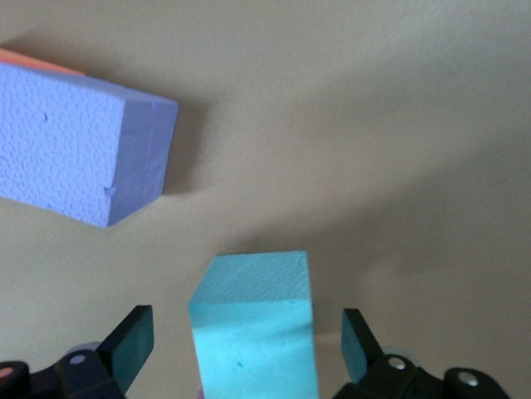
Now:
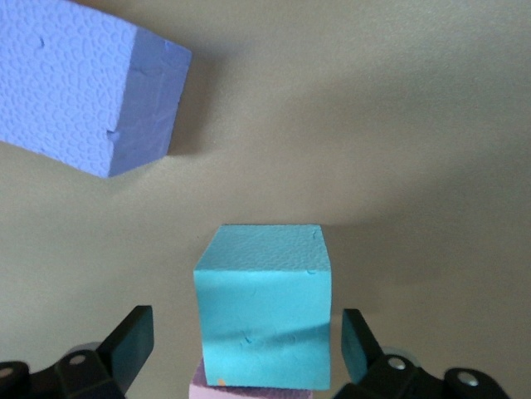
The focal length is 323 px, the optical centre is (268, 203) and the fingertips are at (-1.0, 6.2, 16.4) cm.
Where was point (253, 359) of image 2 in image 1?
[246, 381]
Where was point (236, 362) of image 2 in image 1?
[232, 385]
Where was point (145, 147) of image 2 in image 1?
[140, 193]
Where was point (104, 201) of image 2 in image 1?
[107, 238]
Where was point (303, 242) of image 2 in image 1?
[288, 270]
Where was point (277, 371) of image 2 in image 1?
[269, 390]
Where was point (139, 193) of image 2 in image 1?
[139, 230]
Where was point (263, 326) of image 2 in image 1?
[253, 351]
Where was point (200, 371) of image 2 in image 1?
[201, 394]
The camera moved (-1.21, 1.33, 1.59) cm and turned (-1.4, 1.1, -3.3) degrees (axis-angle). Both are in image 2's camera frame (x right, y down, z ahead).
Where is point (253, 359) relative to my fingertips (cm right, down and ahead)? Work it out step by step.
In image 1: (246, 381)
Lens distortion: small
With the camera's turn undone = (246, 381) rotated by (1.4, -1.1, 3.3) degrees = (230, 369)
Parallax in x = 230 - 253 = -23 px
Pixels from centre = 230 - 268 = -38 px
Depth = (focal length × move right - pixels from centre × move ahead) / parallax = (323 × (-1.21) - (-38) × 1.59) / (-23) = (-390.83 - (-60.42)) / (-23) = -330.41 / (-23) = 14.4 cm
Right of the camera = (x - centre x) × depth / focal length = (253 - 268) × 14.4 / 323 = -0.7 cm
Down from the camera = (y - centre y) × depth / focal length = (359 - 203) × 14.4 / 323 = 7.0 cm
Offset = (right, down, depth) - fingertips = (-0.7, 7.0, 14.4) - (-1.0, 6.2, 16.4) = (0.3, 0.8, -2.0) cm
Between the fingers? yes
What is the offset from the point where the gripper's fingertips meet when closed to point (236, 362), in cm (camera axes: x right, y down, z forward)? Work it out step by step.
In image 1: (232, 385)
Lens distortion: small
With the camera's turn undone = (232, 385) rotated by (1.4, -1.1, 3.3) degrees = (216, 373)
Parallax in x = 216 - 236 = -20 px
Pixels from centre = 216 - 268 = -52 px
Depth = (focal length × move right - pixels from centre × move ahead) / parallax = (323 × (-1.21) - (-52) × 1.59) / (-20) = (-390.83 - (-82.68)) / (-20) = -308.15 / (-20) = 15.4 cm
Right of the camera = (x - centre x) × depth / focal length = (236 - 268) × 15.4 / 323 = -1.5 cm
Down from the camera = (y - centre y) × depth / focal length = (362 - 203) × 15.4 / 323 = 7.6 cm
Offset = (right, down, depth) - fingertips = (-1.5, 7.6, 15.4) - (-1.0, 6.2, 16.4) = (-0.5, 1.4, -1.0) cm
Between the fingers? maybe
